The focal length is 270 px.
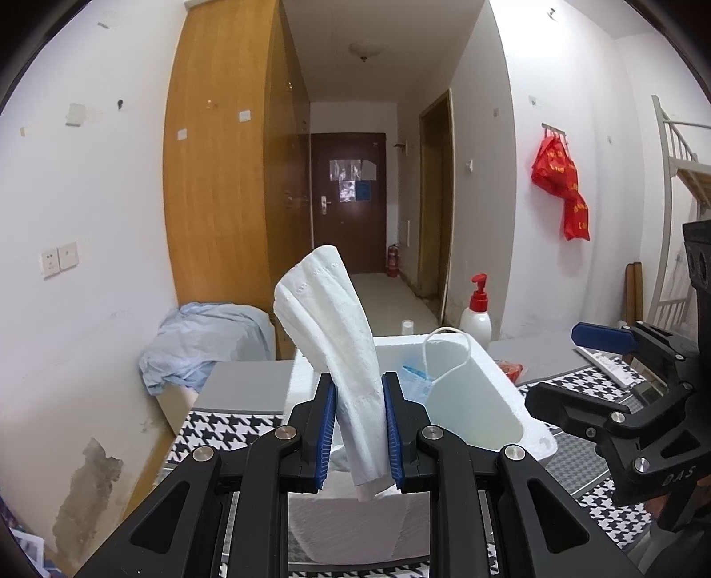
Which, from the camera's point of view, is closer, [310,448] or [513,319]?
[310,448]

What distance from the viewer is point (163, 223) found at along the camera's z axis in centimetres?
113.7

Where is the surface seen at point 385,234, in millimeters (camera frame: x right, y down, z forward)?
(407, -1064, 3816)

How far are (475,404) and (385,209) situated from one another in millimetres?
3773

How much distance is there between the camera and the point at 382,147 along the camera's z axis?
3325 millimetres

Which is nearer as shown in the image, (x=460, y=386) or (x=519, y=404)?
(x=519, y=404)

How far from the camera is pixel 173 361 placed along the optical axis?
0.933m

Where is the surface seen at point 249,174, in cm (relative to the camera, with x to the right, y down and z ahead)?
(-52.0, -65.1, 113.0)

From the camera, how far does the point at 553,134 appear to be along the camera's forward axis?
3.330 feet

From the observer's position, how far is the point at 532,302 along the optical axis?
4.579 ft

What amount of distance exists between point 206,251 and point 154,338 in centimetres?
52.3

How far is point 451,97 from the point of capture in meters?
1.586

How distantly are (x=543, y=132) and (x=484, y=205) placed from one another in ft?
2.067

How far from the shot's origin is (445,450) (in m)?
0.070

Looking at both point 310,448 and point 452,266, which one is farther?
point 452,266

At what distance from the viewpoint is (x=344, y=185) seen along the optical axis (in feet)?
11.485

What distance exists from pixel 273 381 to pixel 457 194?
193.4 centimetres

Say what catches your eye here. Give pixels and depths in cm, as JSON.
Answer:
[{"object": "folded white tissue", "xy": [328, 320], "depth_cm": 12.6}, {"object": "white foam box", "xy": [511, 391], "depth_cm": 18.6}]
